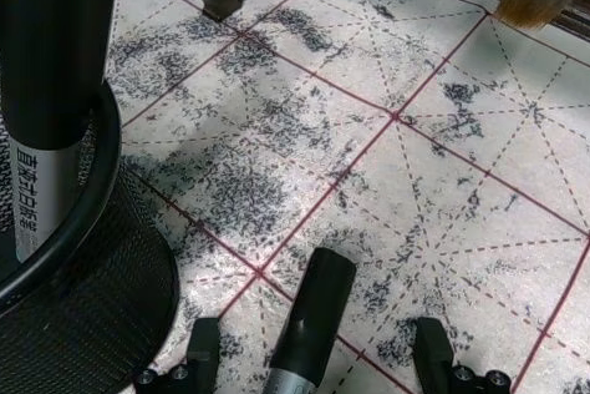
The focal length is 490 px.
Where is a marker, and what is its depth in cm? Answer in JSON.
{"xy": [304, 347], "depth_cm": 16.3}
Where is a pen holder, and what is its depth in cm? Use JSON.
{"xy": [41, 337], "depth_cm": 11.7}
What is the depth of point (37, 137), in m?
0.111
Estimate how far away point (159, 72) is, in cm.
25.2
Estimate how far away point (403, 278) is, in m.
0.193
